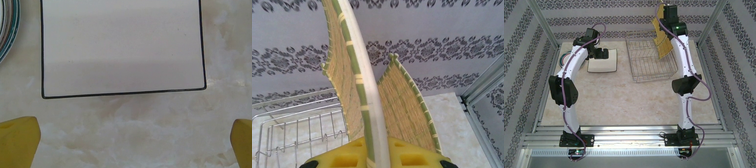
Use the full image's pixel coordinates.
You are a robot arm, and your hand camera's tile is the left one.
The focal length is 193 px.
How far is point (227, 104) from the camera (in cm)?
28.0
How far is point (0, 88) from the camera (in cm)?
26.1
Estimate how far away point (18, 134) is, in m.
0.079
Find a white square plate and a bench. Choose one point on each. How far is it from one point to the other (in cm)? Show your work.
White square plate: at (123, 16), depth ≈ 27.4 cm
Bench: at (234, 36), depth ≈ 28.3 cm
Offset across the image ≈ 16.7 cm
Depth offset = 28.3 - 27.4 = 0.9 cm
Total distance = sqrt(offset across the image^2 + depth offset^2) = sqrt(16.7^2 + 0.9^2) = 16.7 cm
